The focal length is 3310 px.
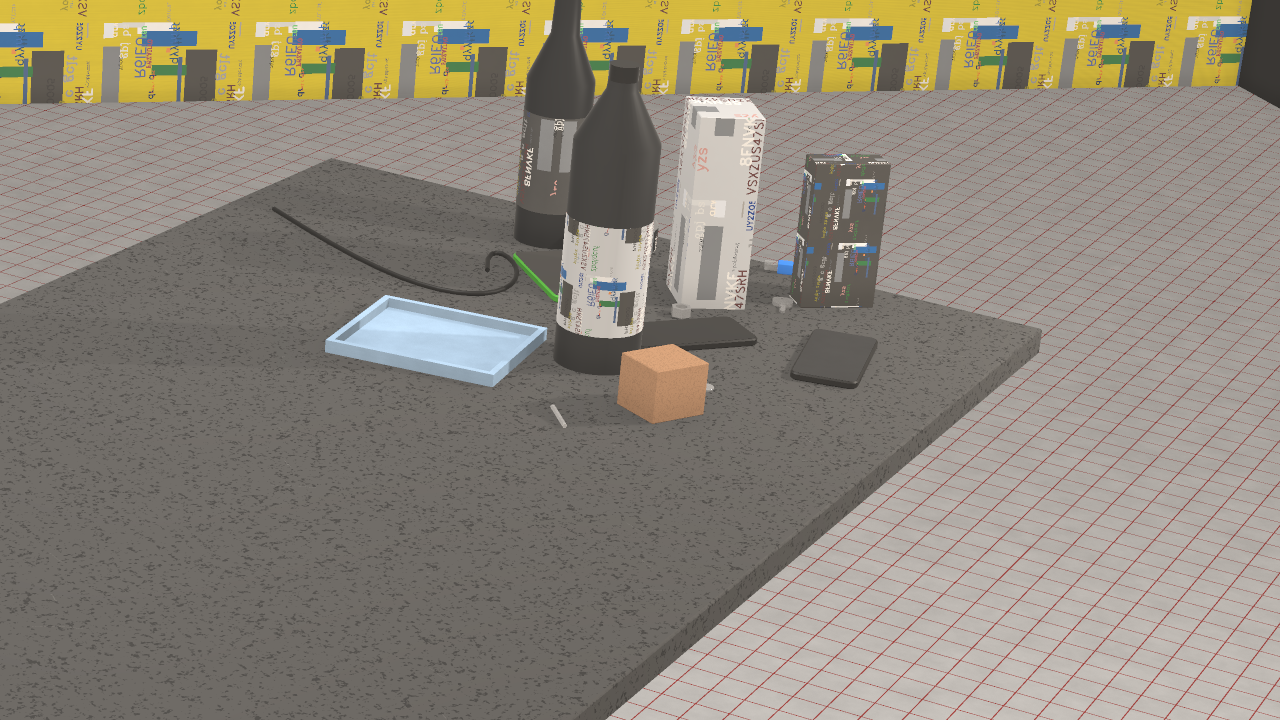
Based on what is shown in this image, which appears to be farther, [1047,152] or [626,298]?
[1047,152]

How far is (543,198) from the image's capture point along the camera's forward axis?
143.51 inches

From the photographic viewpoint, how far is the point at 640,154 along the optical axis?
3235mm

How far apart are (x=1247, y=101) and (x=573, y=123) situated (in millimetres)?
4299

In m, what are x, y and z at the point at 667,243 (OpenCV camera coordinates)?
(0.031, -0.131, 3.723)

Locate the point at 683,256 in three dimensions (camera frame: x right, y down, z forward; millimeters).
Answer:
(46, -110, 3511)

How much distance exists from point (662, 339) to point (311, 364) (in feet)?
1.232

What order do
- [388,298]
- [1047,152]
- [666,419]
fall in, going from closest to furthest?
1. [666,419]
2. [388,298]
3. [1047,152]

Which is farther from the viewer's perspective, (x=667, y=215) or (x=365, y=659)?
(x=667, y=215)

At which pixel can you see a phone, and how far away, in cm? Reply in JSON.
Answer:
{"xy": [697, 334], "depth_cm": 342.5}

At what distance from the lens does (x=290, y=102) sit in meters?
6.888

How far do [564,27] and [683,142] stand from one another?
0.199 metres

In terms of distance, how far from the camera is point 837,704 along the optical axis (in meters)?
4.466

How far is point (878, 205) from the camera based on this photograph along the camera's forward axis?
139.39 inches

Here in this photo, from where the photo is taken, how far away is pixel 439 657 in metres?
2.670

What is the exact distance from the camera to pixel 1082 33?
7.560m

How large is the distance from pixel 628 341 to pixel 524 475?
0.306m

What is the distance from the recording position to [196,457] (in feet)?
9.877
